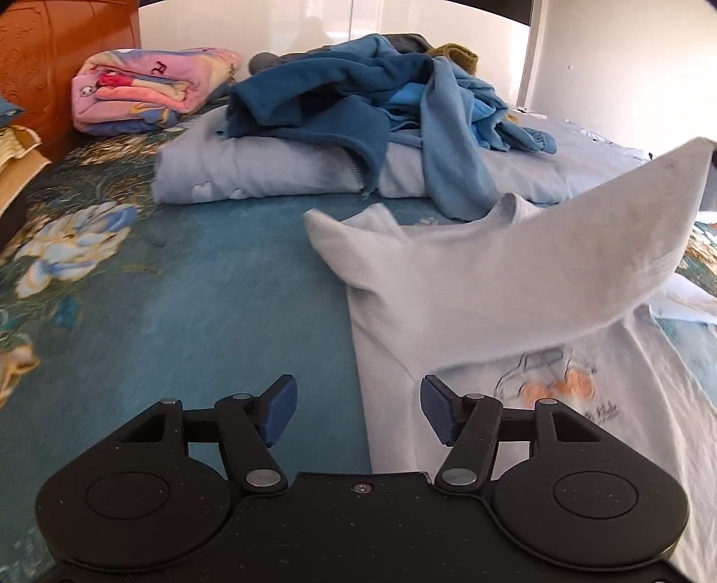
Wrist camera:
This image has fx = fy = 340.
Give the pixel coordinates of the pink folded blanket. [148, 90]
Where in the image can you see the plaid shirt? There isn't a plaid shirt in this view.
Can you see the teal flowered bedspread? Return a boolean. True
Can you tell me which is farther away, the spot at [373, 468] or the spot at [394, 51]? Looks like the spot at [394, 51].
